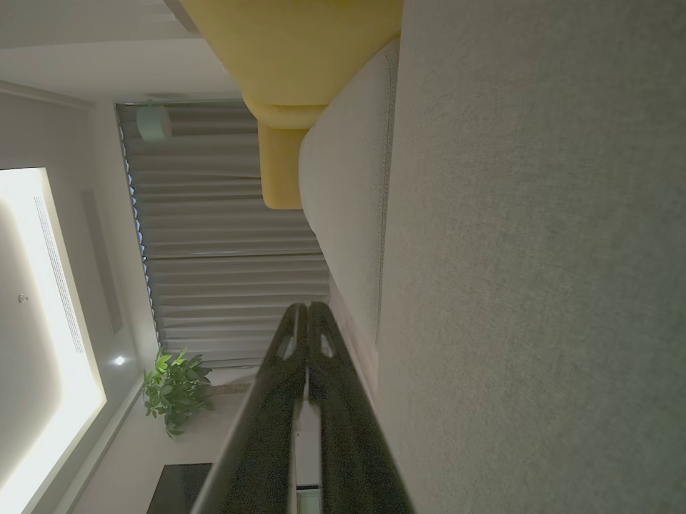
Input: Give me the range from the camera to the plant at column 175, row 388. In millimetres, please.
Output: 3140 mm
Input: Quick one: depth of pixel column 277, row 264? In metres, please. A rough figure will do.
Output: 3.94 m
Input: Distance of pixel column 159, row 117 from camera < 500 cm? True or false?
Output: True
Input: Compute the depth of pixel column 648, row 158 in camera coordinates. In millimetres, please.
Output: 123 mm
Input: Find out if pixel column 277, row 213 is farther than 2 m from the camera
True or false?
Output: True
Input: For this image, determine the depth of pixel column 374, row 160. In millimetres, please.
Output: 586 mm
